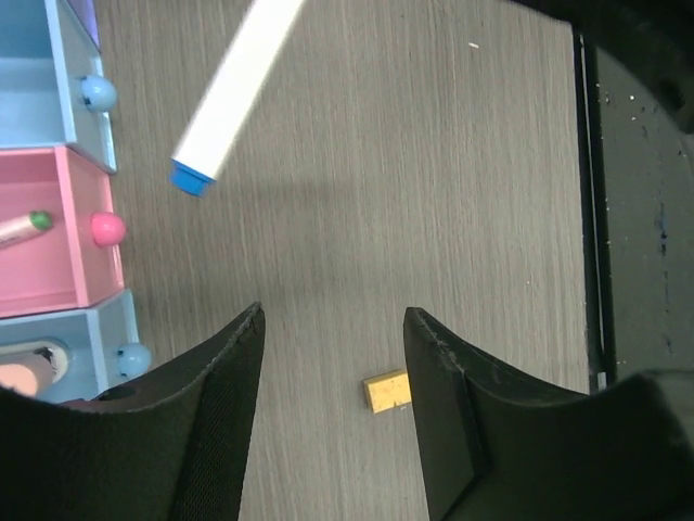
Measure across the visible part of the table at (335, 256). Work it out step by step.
Real span ≈ 35.5 cm
Endpoints: (125, 267), (582, 245)
Span in pixels = sqrt((582 - 125)^2 + (267 - 245)^2) = 458 px
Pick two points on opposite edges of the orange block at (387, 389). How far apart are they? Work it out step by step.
Real span ≈ 2.5 cm
Endpoints: (383, 373), (392, 408)
Span in pixels = sqrt((392 - 383)^2 + (408 - 373)^2) = 36 px
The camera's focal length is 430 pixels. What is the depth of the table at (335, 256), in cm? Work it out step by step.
Distance = focal length * real span / span in pixels = 430 * 35.5 / 458 = 33.3 cm
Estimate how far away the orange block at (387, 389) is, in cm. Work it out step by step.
Distance = focal length * real span / span in pixels = 430 * 2.5 / 36 = 29.9 cm
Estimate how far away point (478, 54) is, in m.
0.333
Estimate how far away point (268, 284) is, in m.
0.292
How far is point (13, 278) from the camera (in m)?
0.248
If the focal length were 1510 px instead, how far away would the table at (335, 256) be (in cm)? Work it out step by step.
Distance = focal length * real span / span in pixels = 1510 * 35.5 / 458 = 117.0 cm
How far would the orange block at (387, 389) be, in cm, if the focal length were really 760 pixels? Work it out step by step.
Distance = focal length * real span / span in pixels = 760 * 2.5 / 36 = 52.8 cm
